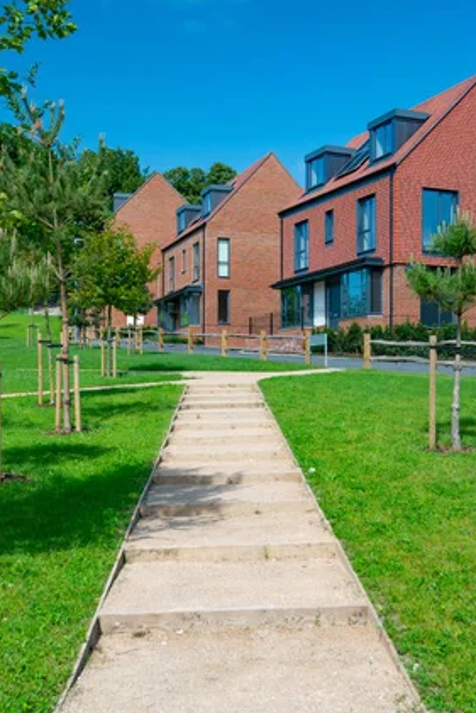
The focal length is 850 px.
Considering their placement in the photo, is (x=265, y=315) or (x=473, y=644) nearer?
(x=473, y=644)

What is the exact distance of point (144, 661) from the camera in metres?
5.20

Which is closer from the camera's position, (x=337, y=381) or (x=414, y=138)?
(x=337, y=381)

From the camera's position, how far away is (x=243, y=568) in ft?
22.4

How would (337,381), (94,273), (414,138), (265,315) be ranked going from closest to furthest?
(337,381) < (94,273) < (414,138) < (265,315)

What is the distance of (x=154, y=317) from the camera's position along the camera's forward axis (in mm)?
62088

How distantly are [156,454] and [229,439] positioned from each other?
4.19 feet

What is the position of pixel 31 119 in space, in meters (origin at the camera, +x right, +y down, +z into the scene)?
(-3.40, -3.90, 14.43)

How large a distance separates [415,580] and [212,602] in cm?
155

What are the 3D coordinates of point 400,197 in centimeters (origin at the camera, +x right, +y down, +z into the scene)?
(678, -662, 3549)

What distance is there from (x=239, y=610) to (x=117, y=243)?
3069 cm

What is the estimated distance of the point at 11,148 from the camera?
16.4 meters

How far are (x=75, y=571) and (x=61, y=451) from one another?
205 inches

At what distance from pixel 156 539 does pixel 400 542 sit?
2.14 m

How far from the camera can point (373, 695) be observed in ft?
15.1

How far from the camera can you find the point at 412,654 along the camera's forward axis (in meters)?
5.02

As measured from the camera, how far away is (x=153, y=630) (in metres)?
5.70

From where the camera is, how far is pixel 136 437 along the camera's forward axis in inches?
494

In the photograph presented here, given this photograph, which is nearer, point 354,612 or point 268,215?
point 354,612

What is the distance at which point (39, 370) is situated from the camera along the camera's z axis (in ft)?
54.4

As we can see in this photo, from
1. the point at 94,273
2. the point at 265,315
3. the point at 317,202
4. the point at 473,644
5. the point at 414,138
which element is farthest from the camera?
the point at 265,315

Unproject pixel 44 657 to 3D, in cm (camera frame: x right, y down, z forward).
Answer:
(-117, 182, 508)

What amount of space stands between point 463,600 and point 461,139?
110 ft
